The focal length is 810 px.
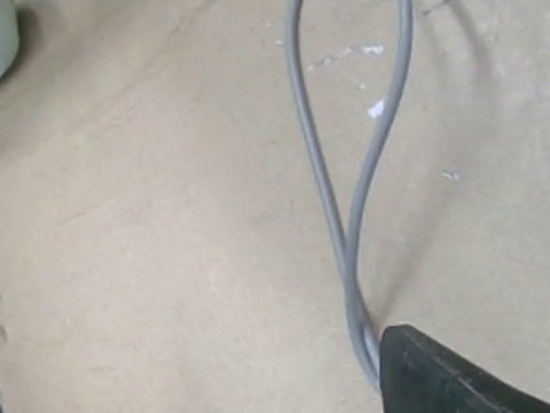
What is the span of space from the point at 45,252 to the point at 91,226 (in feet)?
0.109

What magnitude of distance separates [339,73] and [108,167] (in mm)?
120

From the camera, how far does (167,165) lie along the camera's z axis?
1.108 feet

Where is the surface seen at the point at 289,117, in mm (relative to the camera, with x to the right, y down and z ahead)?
(4, -33, 306)

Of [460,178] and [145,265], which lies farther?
[145,265]

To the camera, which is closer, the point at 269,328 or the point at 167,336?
the point at 269,328

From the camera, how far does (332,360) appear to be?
277 millimetres

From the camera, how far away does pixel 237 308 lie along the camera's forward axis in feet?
0.999

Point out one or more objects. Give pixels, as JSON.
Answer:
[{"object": "grey cord", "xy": [350, 152]}]

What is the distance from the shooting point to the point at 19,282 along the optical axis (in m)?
0.383

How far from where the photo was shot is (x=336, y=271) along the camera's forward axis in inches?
11.16

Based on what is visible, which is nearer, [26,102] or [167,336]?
[167,336]

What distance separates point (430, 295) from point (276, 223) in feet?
0.219

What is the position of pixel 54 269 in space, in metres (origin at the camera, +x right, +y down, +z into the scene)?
(-0.104, 0.030, 0.369)

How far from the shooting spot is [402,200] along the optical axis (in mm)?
274

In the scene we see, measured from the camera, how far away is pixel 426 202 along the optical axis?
26.9 cm

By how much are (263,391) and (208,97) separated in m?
0.121

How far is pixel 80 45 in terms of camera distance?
386mm
